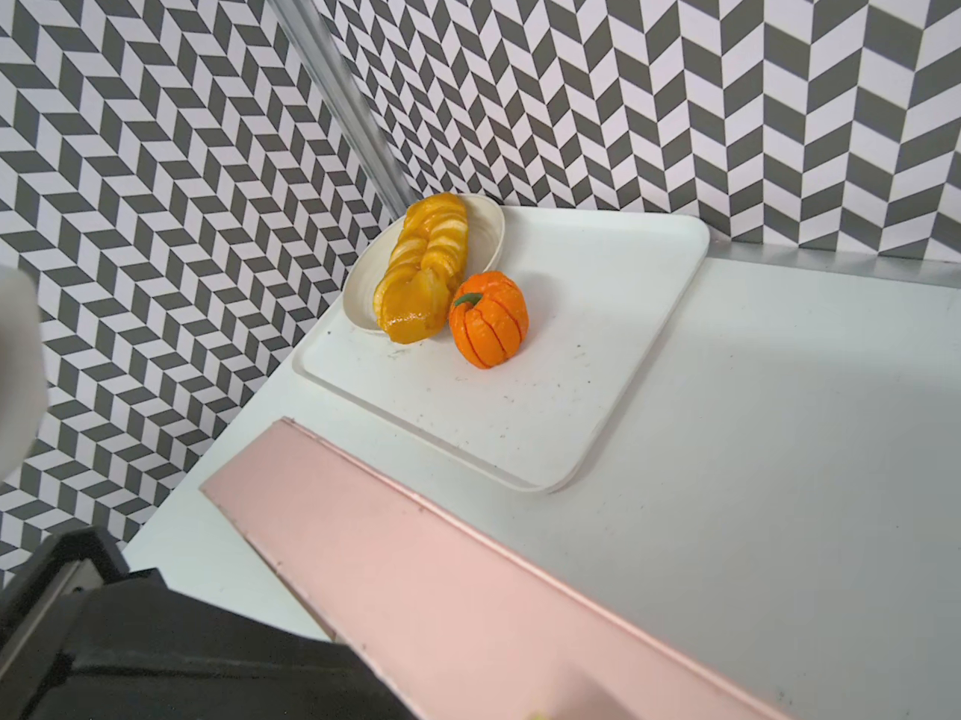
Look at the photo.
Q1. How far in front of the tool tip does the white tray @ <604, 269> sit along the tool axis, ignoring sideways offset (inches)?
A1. Roughly 14.6 in

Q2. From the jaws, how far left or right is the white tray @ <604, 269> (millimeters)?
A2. 157 mm right

